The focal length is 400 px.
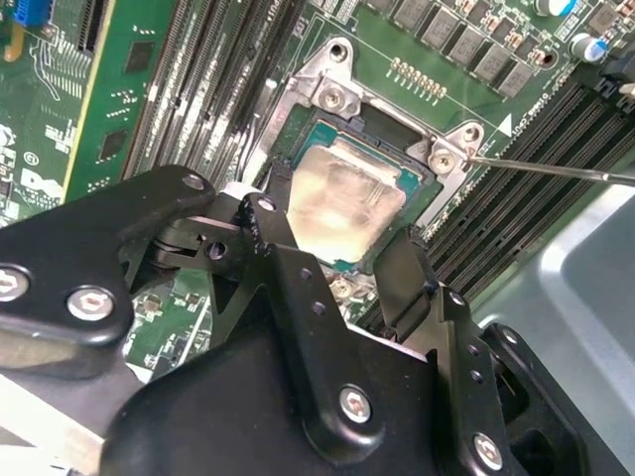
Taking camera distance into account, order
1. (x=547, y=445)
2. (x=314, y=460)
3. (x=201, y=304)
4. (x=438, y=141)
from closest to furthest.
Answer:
(x=314, y=460) < (x=547, y=445) < (x=438, y=141) < (x=201, y=304)

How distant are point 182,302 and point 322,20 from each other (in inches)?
5.37

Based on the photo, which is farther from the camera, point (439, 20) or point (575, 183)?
point (575, 183)

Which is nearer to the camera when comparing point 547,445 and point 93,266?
point 93,266

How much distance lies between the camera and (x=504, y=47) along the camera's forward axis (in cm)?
12.5

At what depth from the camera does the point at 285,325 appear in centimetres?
7.5

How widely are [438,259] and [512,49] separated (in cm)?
8.5

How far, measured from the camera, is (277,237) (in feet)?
0.326

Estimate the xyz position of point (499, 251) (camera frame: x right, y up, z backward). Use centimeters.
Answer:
(8.0, -0.7, -17.0)

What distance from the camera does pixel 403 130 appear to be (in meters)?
0.140

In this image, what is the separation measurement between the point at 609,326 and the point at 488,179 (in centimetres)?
6.6

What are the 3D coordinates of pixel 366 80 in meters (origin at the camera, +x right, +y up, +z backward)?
(0.017, 0.052, -0.131)

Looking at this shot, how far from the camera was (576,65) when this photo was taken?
12.8 cm

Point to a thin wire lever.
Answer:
(556,169)

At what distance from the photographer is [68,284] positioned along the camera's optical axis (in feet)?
0.198

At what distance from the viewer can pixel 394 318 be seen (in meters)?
0.127

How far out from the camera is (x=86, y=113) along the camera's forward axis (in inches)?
4.08

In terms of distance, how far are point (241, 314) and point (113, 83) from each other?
0.073 m
